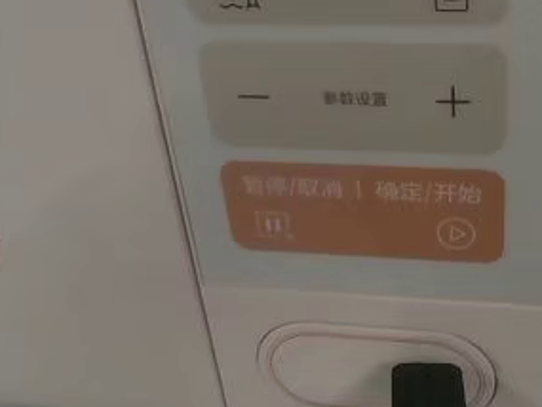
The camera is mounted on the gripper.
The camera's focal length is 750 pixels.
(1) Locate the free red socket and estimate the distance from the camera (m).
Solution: not in view
(2) How far would I have to move to get from the point at (512, 99) to the point at (198, 204) in a straight line? In m, please. Just the number.
Solution: 0.071
(3) What's the distance between the point at (97, 122) and the point at (154, 202)? In m, please. Just the number.
Solution: 0.021
(4) Looking at this photo, what's the depth of the oval button at (324, 366)? In m, please. Just the number.
Solution: 0.185
